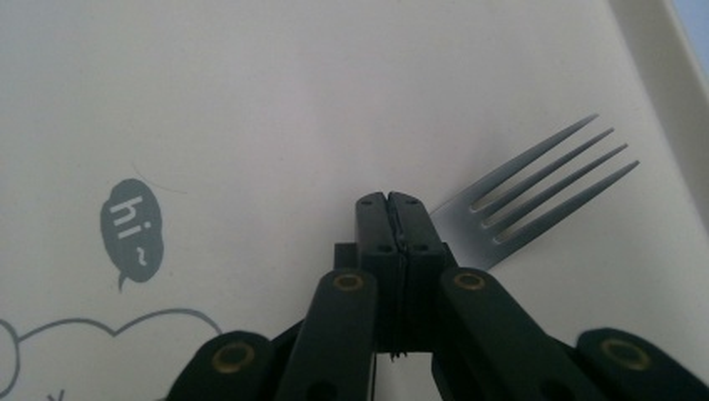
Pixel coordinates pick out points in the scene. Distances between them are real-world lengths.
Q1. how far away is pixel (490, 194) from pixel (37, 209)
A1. 146 millimetres

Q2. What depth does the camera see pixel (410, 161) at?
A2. 121 millimetres

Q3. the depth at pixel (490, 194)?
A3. 119 millimetres

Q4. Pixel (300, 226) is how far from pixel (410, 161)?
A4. 42 millimetres

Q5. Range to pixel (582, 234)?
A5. 116 millimetres

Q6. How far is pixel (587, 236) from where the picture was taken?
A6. 116 millimetres

